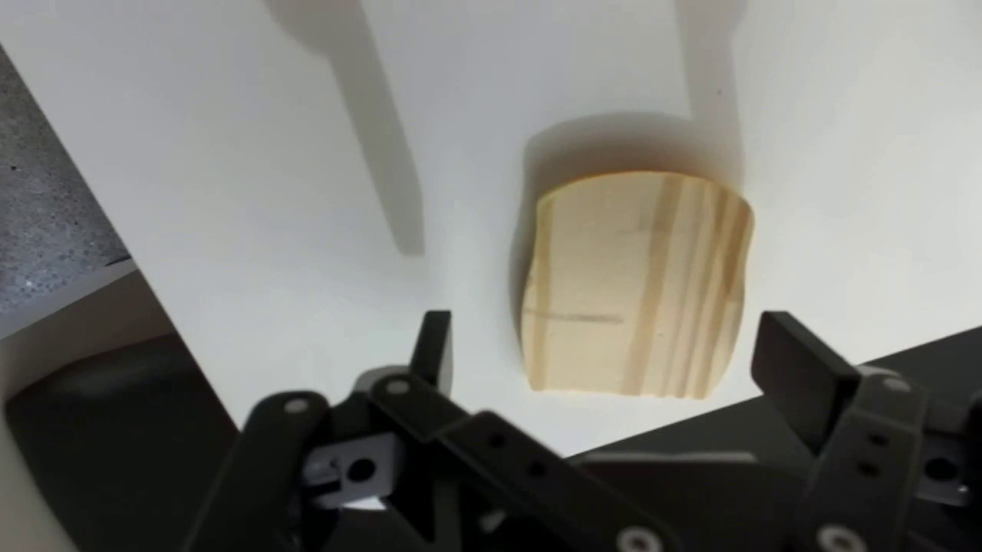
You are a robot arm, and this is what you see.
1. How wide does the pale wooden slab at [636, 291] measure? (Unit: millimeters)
65 millimeters
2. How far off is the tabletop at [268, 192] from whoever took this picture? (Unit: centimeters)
15.7 centimeters
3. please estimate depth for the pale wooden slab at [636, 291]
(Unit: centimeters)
16.8 centimeters
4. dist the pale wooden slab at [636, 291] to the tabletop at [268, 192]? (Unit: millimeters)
109 millimeters
